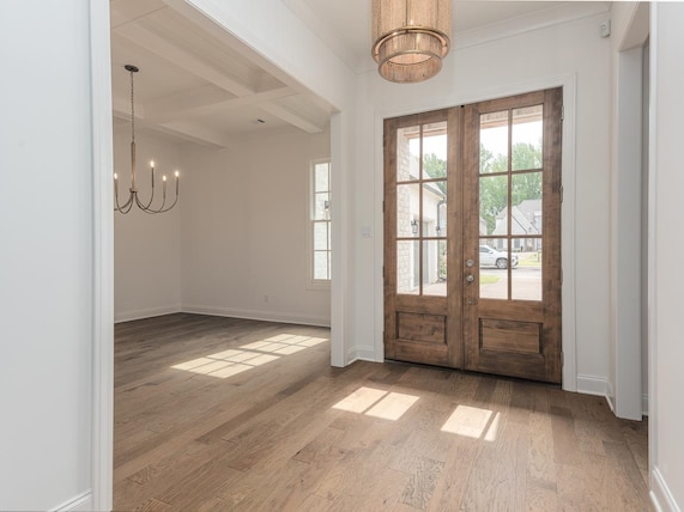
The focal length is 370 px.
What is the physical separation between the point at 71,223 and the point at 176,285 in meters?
5.79

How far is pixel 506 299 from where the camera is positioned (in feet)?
10.5

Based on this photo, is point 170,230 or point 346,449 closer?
point 346,449

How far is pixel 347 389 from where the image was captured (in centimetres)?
307

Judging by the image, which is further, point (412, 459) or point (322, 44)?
point (322, 44)

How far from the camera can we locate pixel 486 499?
66.1 inches

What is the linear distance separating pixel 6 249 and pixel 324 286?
4467mm

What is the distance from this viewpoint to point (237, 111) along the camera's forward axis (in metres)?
5.24

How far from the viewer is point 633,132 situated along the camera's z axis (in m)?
2.44

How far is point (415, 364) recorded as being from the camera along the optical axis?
3654 mm

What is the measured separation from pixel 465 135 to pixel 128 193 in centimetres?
523

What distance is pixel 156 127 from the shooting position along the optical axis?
533 cm

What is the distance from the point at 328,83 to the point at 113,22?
174 cm

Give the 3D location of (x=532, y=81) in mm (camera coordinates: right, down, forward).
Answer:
(1625, -1485, 3065)

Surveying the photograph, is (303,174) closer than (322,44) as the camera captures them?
No

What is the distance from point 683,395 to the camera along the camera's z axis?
1391 mm

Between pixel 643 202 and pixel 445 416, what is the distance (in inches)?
78.8

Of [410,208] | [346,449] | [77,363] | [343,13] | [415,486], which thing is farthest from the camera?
[410,208]

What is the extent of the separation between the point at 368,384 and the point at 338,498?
57.9 inches

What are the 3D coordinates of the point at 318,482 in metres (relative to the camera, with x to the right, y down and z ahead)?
(-0.12, 1.14, 1.83)

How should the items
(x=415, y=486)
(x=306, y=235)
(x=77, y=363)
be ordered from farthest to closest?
(x=306, y=235)
(x=415, y=486)
(x=77, y=363)

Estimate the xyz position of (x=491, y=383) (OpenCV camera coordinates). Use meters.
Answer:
(1.30, 1.11, 3.13)

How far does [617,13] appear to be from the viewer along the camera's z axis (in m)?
2.51
